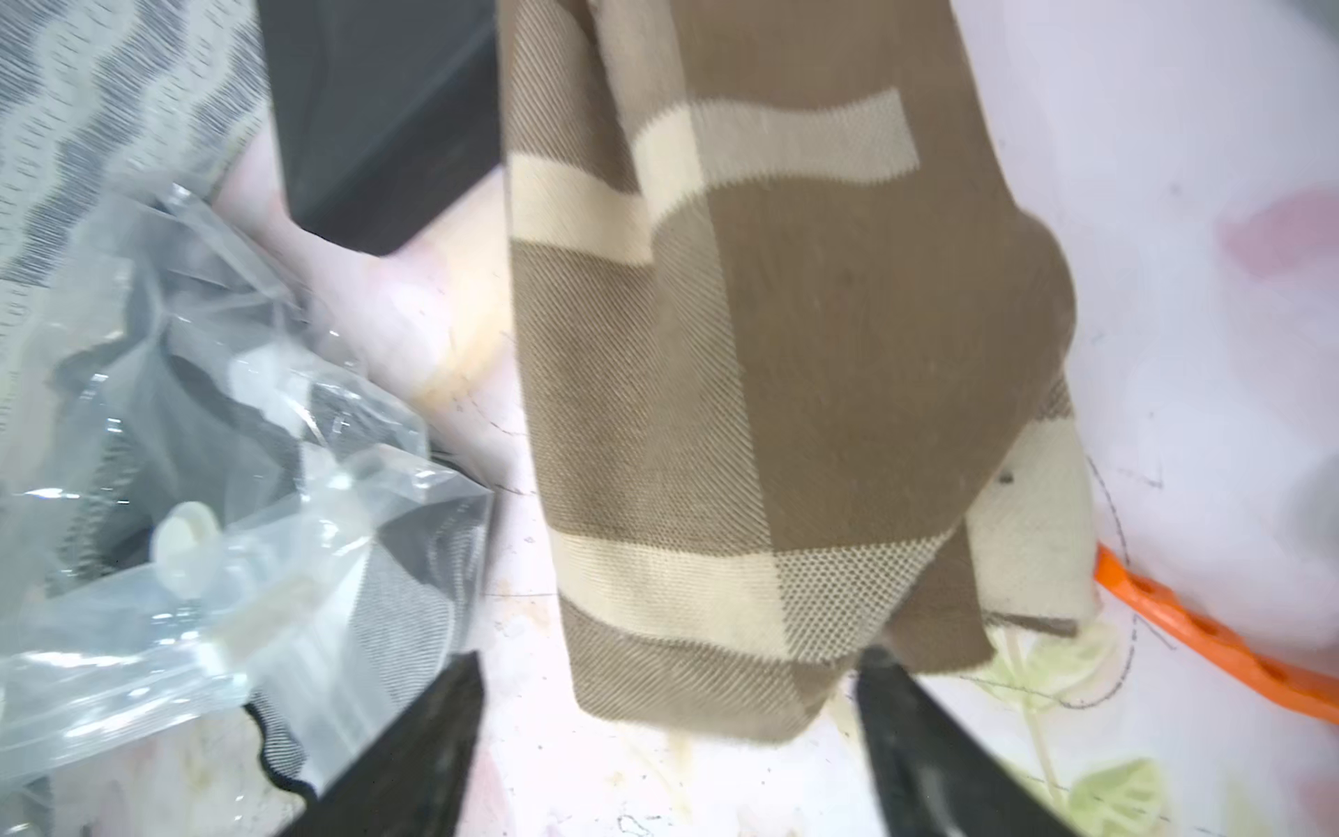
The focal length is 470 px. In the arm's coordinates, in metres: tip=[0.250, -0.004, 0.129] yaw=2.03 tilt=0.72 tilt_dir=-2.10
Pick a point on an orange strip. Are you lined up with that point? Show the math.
Orange strip: at (1197, 637)
Spot straight below the gripper: (738, 611)
Offset right in the picture ≈ 0.120 m
Offset up in the picture ≈ -0.005 m
Picture right, in the arm's axes = (cos(yaw), sin(yaw)) = (cos(2.03), sin(2.03)) = (-0.443, 0.896)
Picture up, in the arm's axes = (-sin(yaw), cos(yaw)) = (-0.896, -0.443)
Move = offset right × picture right + offset up × picture up = 0.120 × (-0.443, 0.896) + (-0.005) × (-0.896, -0.443) = (-0.049, 0.110) m
Goal = tip + move = (0.250, -0.004) + (-0.049, 0.110) = (0.201, 0.106) m
Length of the move = √((-0.049)² + 0.110²) = 0.120 m
Lined up (within 0.02 m)? 0.120 ≥ 0.02, so no
